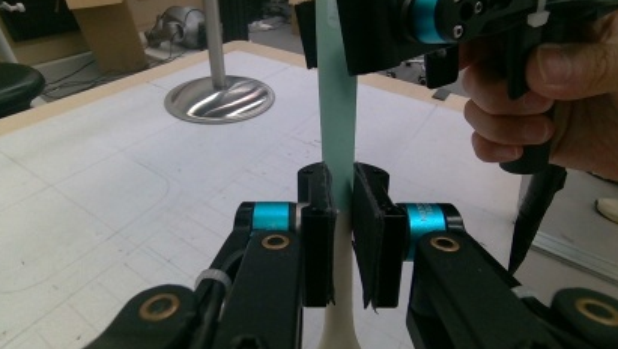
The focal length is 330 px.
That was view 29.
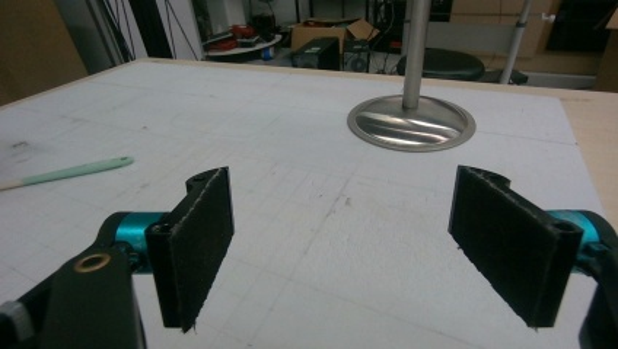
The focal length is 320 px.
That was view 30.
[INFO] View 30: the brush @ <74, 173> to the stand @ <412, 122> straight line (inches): 14.7
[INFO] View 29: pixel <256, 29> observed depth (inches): 121.4
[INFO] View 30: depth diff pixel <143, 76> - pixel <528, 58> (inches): -64.4
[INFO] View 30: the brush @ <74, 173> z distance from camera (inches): 13.2
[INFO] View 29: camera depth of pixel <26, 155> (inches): 13.3
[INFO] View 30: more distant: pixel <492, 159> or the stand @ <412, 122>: stand @ <412, 122>
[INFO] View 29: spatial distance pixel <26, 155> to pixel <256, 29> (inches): 120.8
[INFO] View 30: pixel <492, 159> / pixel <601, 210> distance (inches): 3.6
